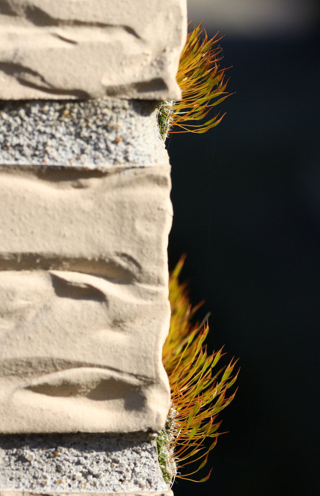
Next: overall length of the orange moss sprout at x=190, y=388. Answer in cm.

I make the orange moss sprout at x=190, y=388 about 5.5 cm.

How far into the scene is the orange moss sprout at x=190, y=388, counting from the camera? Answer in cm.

About 16.4 cm.

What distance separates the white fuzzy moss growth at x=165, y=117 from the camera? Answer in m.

That's 0.155 m.

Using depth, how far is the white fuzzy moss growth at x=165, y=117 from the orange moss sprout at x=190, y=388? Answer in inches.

~2.7 in

